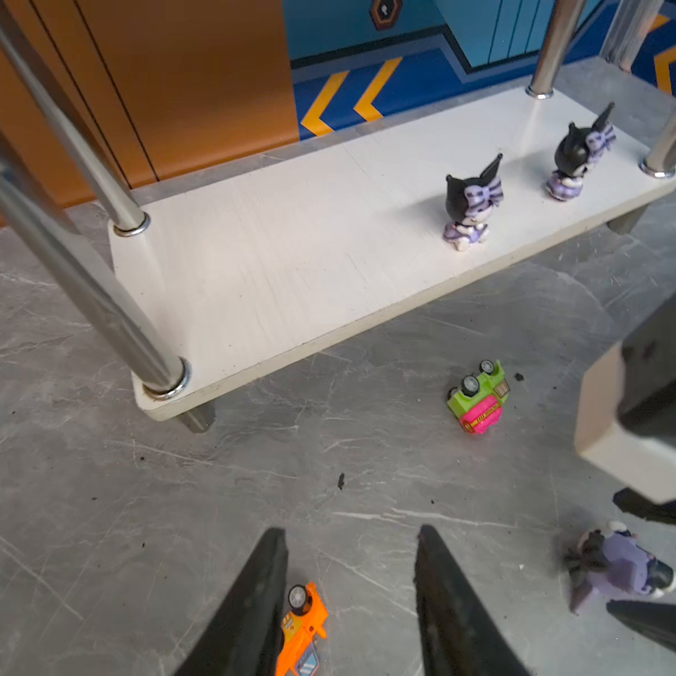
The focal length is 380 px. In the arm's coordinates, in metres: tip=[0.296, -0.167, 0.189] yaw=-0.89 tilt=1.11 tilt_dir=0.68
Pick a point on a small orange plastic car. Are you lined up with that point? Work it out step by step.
Small orange plastic car: at (299, 628)
Spot straight below the gripper: (349, 599)
Offset right in the picture ≈ -0.027 m
Offset up in the picture ≈ -0.014 m
Picture right, in the arm's axes = (cos(yaw), sin(yaw)) = (cos(-0.89), sin(-0.89)) = (0.629, -0.777)
Picture up, in the arm's axes = (-sin(yaw), cos(yaw)) = (0.777, 0.629)
Move = offset right × picture right + offset up × picture up = -0.027 × (0.629, -0.777) + (-0.014) × (0.777, 0.629) = (-0.028, 0.012) m
Target = tip + move = (0.296, -0.167) + (-0.028, 0.012) = (0.268, -0.155) m
Length of the move = √((-0.028)² + 0.012²) = 0.030 m
Lined up (within 0.02 m)? 0.030 ≥ 0.02, so no
